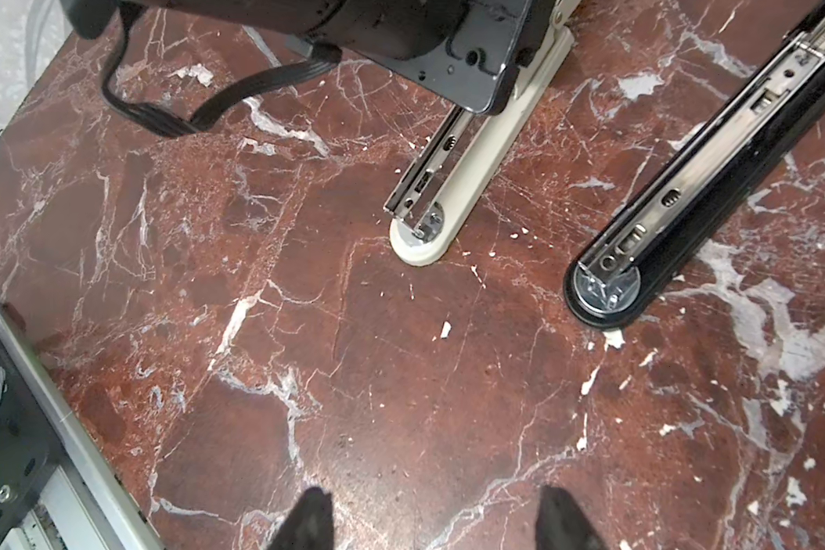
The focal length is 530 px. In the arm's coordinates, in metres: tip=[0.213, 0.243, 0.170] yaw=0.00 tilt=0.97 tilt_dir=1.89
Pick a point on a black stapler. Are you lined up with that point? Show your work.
Black stapler: at (817, 62)
Going straight down, the gripper lands at: (575, 484)
Gap right in the picture ~ 0.124 m
Gap up in the picture ~ 0.154 m
Picture right, in the arm's axes = (cos(yaw), sin(yaw)) = (cos(0.00), sin(0.00)) = (1.000, 0.000)
Picture up, in the arm's axes = (-sin(yaw), cos(yaw)) = (0.000, 1.000)
Move = gap right * picture right + gap up * picture up = 0.124 * (1.000, 0.000) + 0.154 * (0.000, 1.000) = (0.124, 0.154) m
Goal = tip + move = (0.213, 0.243) + (0.124, 0.154) = (0.337, 0.397) m
Length of the move = sqrt(0.124**2 + 0.154**2) = 0.198 m
Lined up (within 0.02 m)? 0.198 >= 0.02, so no
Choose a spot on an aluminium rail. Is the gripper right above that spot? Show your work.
Aluminium rail: at (85, 469)
Going straight down, the gripper lands at: (575, 484)
Gap right in the picture ~ -0.306 m
Gap up in the picture ~ 0.006 m
Picture right, in the arm's axes = (cos(yaw), sin(yaw)) = (cos(0.00), sin(0.00)) = (1.000, 0.000)
Picture up, in the arm's axes = (-sin(yaw), cos(yaw)) = (0.000, 1.000)
Move = gap right * picture right + gap up * picture up = -0.306 * (1.000, 0.000) + 0.006 * (0.000, 1.000) = (-0.306, 0.006) m
Goal = tip + move = (0.213, 0.243) + (-0.306, 0.006) = (-0.093, 0.249) m
Length of the move = sqrt((-0.306)**2 + 0.006**2) = 0.306 m
Lined up (within 0.02 m)? 0.306 >= 0.02, so no
